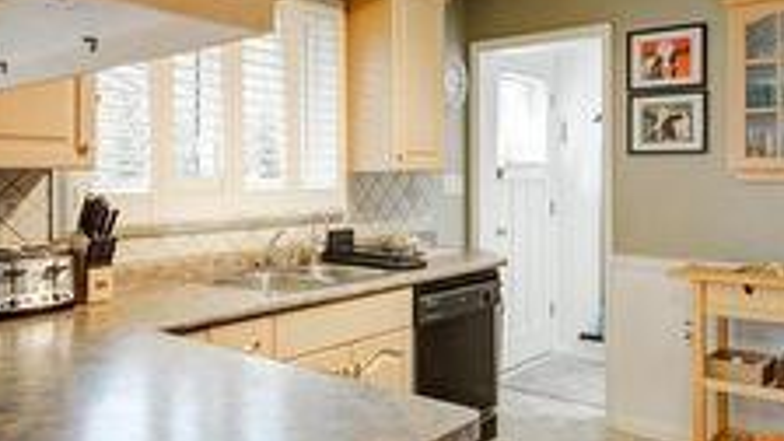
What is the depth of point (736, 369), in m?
2.81
